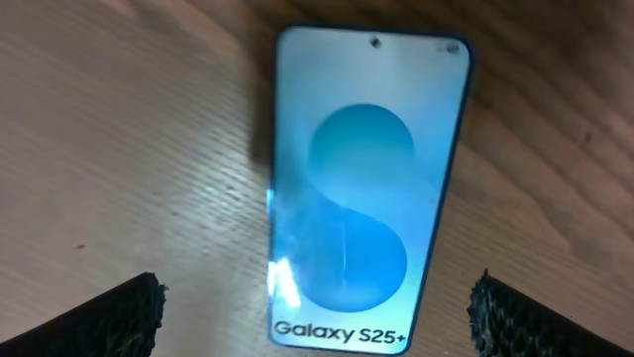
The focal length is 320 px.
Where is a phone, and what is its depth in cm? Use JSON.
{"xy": [370, 84], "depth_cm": 12.2}
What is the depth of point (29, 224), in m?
0.156
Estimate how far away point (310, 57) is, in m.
0.119
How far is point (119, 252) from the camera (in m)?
0.161
